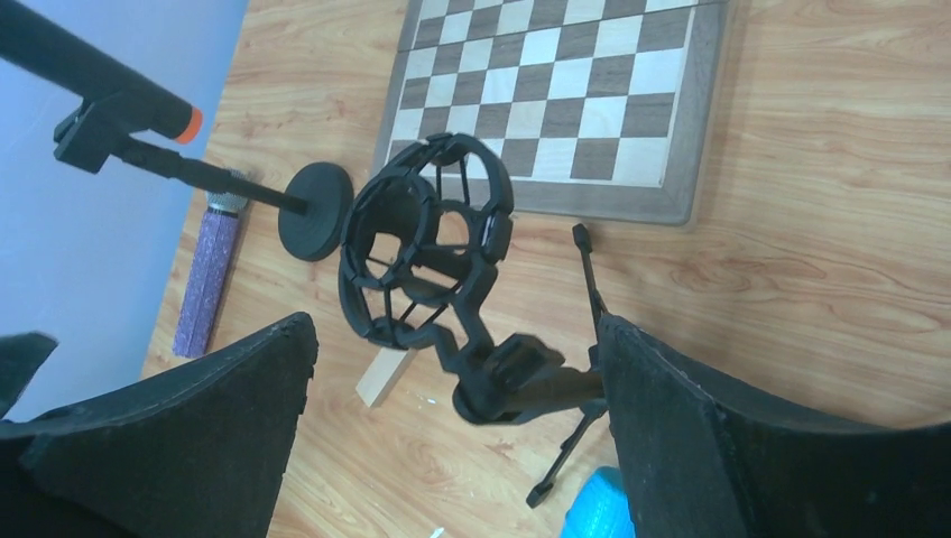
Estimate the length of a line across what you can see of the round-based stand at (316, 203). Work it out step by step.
Actual size ≈ 10.8 cm
Opposite edges: (298, 258), (330, 162)
Size in pixels = √((330 − 298)² + (258 − 162)²) = 101 px
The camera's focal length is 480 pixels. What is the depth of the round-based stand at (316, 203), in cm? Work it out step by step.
Depth = focal length × actual size / size in pixels = 480 × 10.8 / 101 = 51.3 cm
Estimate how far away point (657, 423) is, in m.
0.095
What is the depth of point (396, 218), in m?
0.211
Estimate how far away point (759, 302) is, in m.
0.282
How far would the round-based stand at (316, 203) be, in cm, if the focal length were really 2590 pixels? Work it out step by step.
Depth = focal length × actual size / size in pixels = 2590 × 10.8 / 101 = 277.0 cm
